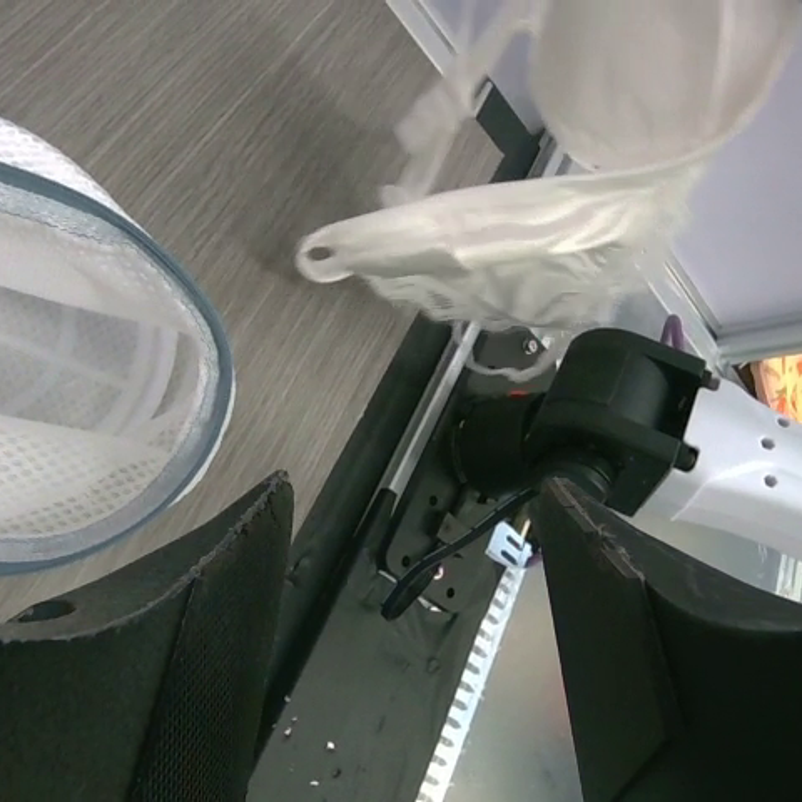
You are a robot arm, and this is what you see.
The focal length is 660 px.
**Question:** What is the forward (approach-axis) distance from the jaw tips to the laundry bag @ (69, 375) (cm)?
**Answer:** approx. 10.6 cm

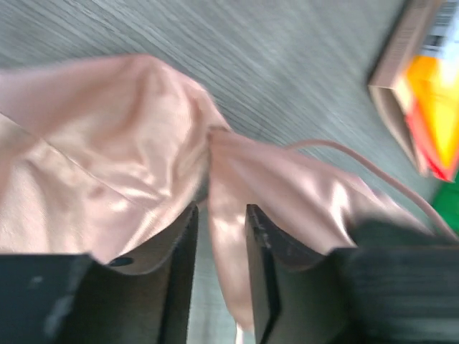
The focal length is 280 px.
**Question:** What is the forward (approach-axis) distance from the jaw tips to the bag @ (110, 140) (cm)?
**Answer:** approx. 3.7 cm

